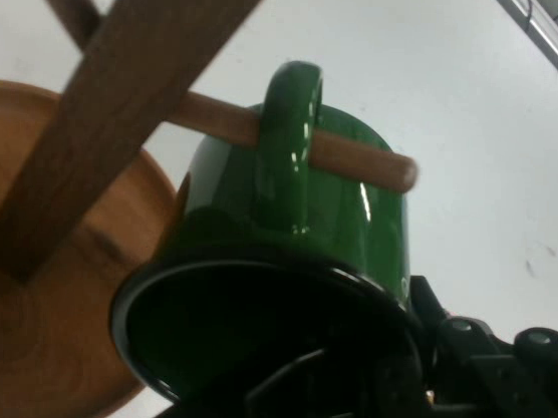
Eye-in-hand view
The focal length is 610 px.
Estimate how far from the lens the green mug at <302, 231> is.
(A) 4 centimetres
(B) 2 centimetres
(C) 13 centimetres
(D) 7 centimetres
Answer:
(C) 13 centimetres
I'd like the distance from the camera to the trunk at <120, 88>.
(A) 14 centimetres
(B) 43 centimetres
(C) 25 centimetres
(D) 8 centimetres
Answer:
(A) 14 centimetres
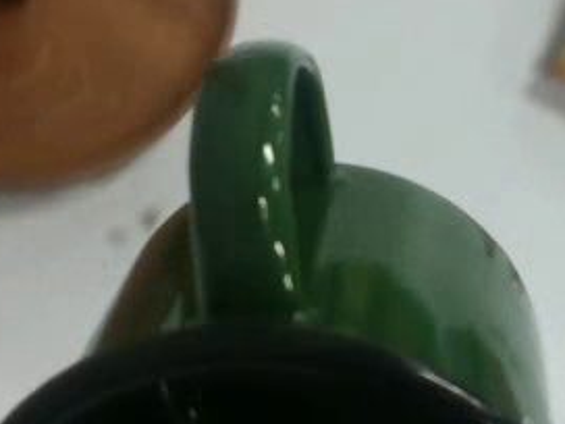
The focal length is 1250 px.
Estimate how far from the lens the spot at <408, 136> is.
(A) 11 centimetres
(B) 43 centimetres
(C) 22 centimetres
Answer:
(B) 43 centimetres
I'd like the distance from the camera to the spot at <98, 319>.
(A) 75 centimetres
(B) 20 centimetres
(C) 39 centimetres
(D) 11 centimetres
Answer:
(C) 39 centimetres
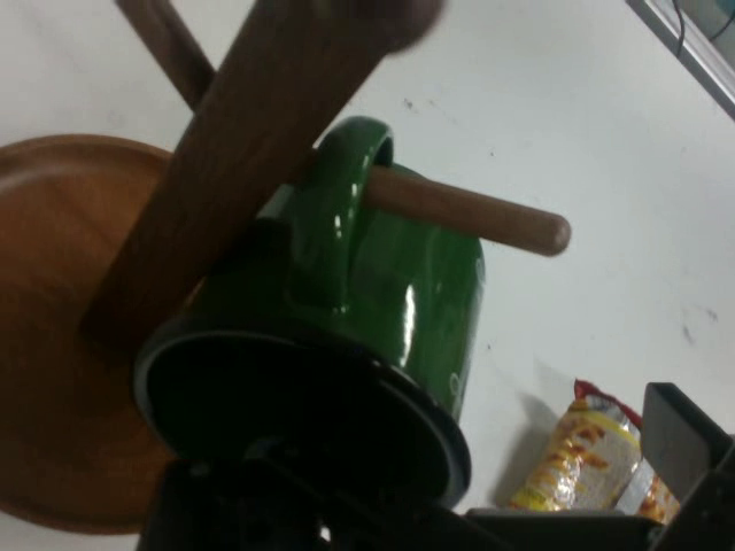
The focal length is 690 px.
Estimate how far from the lens the green mug at <402, 303> is.
(A) 17 centimetres
(B) 34 centimetres
Answer:
(A) 17 centimetres
I'd like the distance from the camera to the packet at <580, 454>.
(A) 33 centimetres
(B) 65 centimetres
Answer:
(A) 33 centimetres
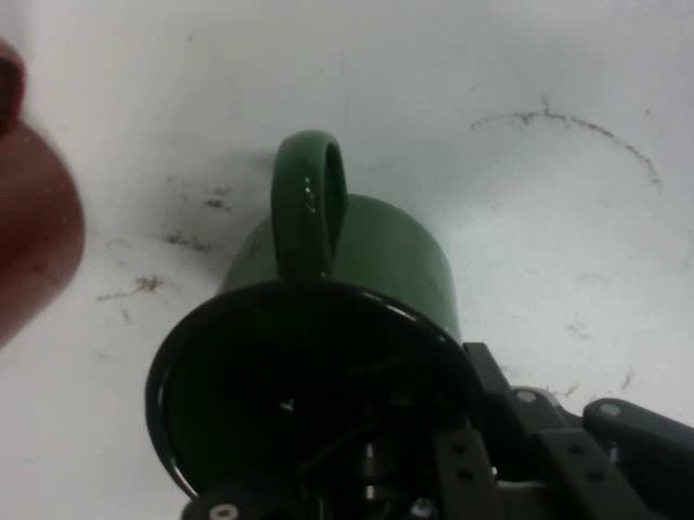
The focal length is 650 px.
Estimate how far from the lens the spot at <176, 294> is.
(A) 27 centimetres
(B) 57 centimetres
Answer:
(A) 27 centimetres
I'd like the distance from the camera to the green handle at <309, 207>.
(A) 14 centimetres
(B) 26 centimetres
(C) 48 centimetres
Answer:
(A) 14 centimetres
